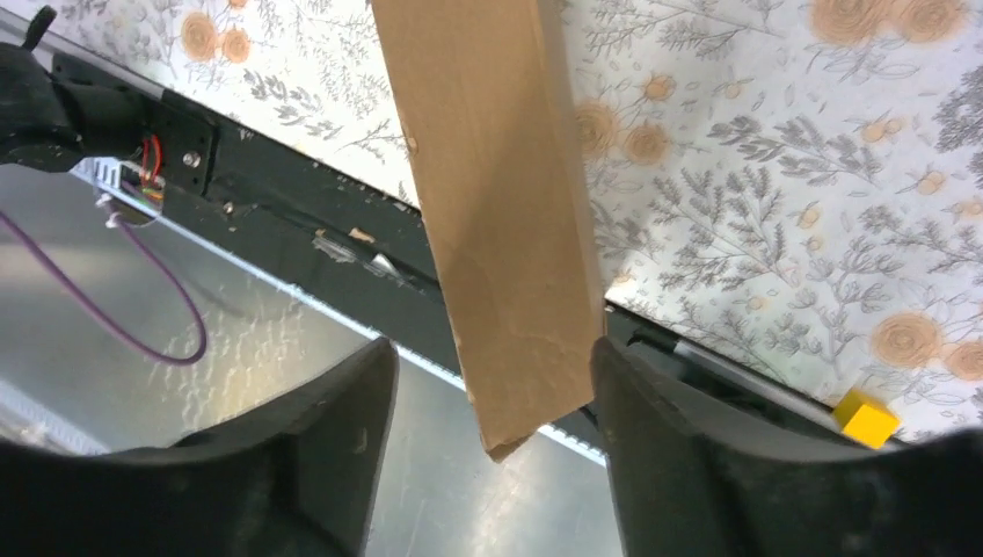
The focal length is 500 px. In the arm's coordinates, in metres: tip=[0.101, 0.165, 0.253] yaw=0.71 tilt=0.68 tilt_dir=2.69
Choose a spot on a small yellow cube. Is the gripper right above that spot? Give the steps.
Small yellow cube: pixel (865, 418)
Where the gripper would land: (540, 293)
Gap right in the image ≈ 0.186 m
Gap up in the image ≈ -0.119 m
Image right, in the arm's axes = (cos(yaw), sin(yaw)) = (cos(0.71), sin(0.71)) = (0.758, 0.652)
Image up, in the arm's axes = (-sin(yaw), cos(yaw)) = (-0.652, 0.758)
Move = gap right * image right + gap up * image up = 0.186 * (0.758, 0.652) + (-0.119) * (-0.652, 0.758) = (0.219, 0.031) m
Goal = tip + move = (0.101, 0.165) + (0.219, 0.031) = (0.320, 0.196) m
Length of the move = sqrt(0.219^2 + 0.031^2) = 0.221 m
Lined up (within 0.02 m)? 0.221 >= 0.02, so no
